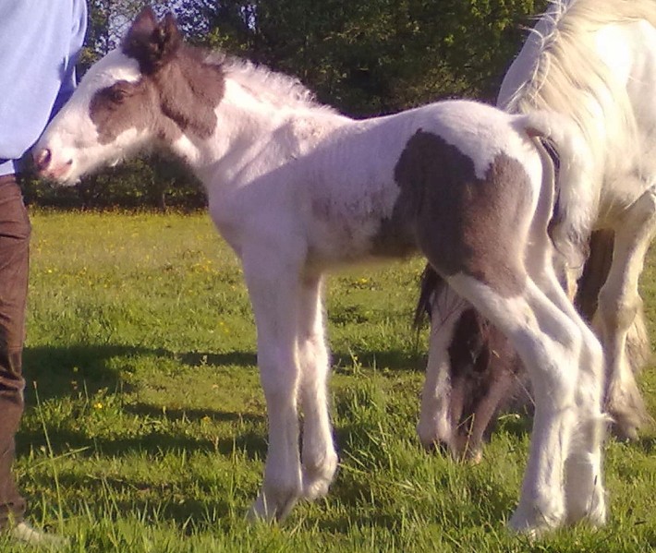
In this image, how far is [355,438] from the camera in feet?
14.5

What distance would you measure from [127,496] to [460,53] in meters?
27.5

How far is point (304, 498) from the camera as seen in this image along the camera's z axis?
12.6 ft

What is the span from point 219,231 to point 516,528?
1.59 m

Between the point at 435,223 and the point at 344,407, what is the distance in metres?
2.09

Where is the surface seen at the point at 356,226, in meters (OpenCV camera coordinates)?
(0.10, -0.18, 3.49)

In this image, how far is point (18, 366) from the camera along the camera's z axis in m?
3.49

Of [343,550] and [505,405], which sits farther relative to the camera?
[505,405]

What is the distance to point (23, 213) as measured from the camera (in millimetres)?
3441

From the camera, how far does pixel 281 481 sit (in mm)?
3570

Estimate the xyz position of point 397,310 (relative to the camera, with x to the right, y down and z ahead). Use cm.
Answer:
(63, 31, 854)

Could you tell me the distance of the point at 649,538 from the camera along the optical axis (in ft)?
10.5

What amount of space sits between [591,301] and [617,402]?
0.83m

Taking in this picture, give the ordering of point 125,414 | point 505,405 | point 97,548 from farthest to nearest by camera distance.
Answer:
point 125,414 → point 505,405 → point 97,548

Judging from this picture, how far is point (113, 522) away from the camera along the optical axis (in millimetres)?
3184

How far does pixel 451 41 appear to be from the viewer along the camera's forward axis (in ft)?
97.2

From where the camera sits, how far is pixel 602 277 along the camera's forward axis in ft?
18.6

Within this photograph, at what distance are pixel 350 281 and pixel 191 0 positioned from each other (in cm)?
2204

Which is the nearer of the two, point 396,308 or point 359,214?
point 359,214

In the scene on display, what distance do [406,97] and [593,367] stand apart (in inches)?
1049

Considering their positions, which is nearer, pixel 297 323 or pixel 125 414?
pixel 297 323

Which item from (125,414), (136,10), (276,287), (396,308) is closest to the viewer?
(276,287)

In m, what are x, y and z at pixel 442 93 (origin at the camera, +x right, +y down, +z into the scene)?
(3.54, -5.67, 29.44)
